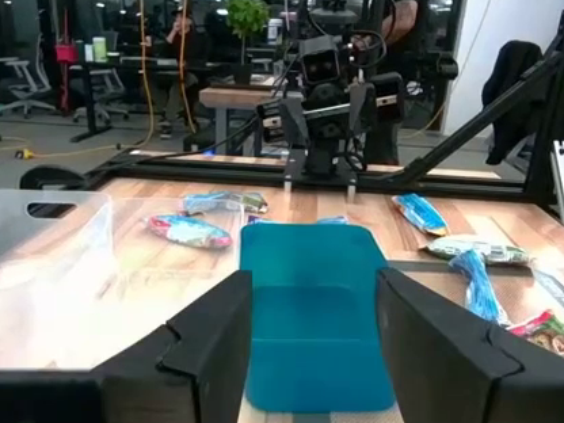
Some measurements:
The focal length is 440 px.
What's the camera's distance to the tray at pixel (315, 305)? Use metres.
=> 0.43 m
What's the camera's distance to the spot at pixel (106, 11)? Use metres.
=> 3.65 m
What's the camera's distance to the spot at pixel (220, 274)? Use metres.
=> 0.48 m
